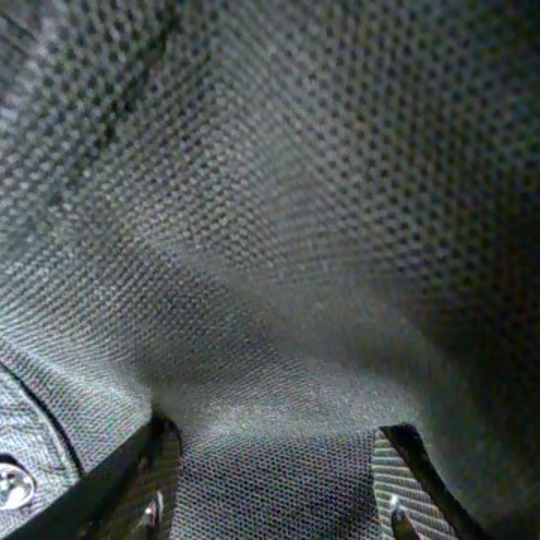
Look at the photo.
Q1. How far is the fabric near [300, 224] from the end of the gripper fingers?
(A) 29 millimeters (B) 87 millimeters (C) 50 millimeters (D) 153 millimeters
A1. (C)

